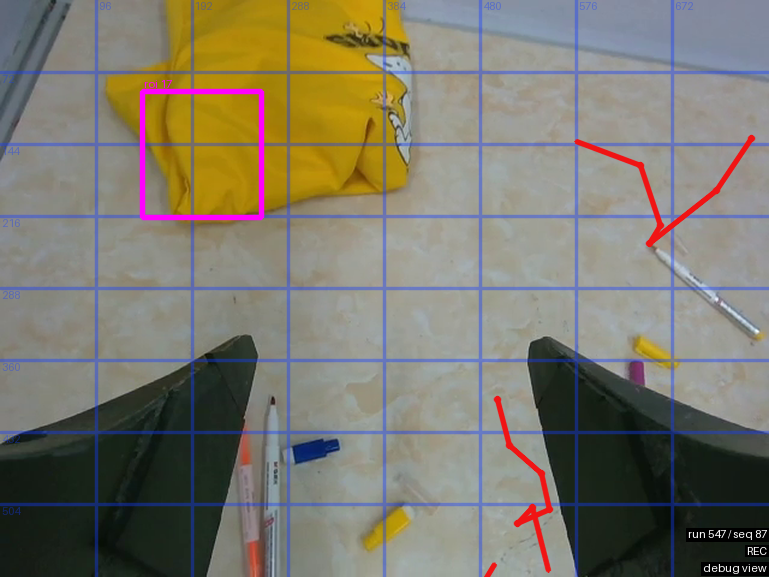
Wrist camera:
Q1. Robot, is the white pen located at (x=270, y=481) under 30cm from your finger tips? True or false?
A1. True.

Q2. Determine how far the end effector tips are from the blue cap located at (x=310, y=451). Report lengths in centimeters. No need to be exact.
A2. 21cm.

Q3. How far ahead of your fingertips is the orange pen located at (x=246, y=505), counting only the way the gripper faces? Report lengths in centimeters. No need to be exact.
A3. 1cm.

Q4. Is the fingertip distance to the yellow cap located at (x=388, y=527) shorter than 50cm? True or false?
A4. True.

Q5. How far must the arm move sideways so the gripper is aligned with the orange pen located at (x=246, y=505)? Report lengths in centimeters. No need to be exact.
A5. 10cm left.

